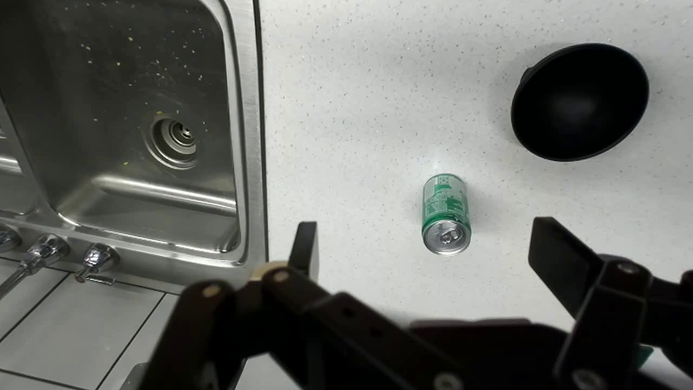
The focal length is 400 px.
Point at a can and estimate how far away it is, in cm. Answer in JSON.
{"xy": [446, 229], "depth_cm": 45.5}
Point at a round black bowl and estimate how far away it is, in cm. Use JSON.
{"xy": [583, 90], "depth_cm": 42.6}
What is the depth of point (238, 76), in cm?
49.9
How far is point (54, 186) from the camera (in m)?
0.716
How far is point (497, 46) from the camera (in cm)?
43.1
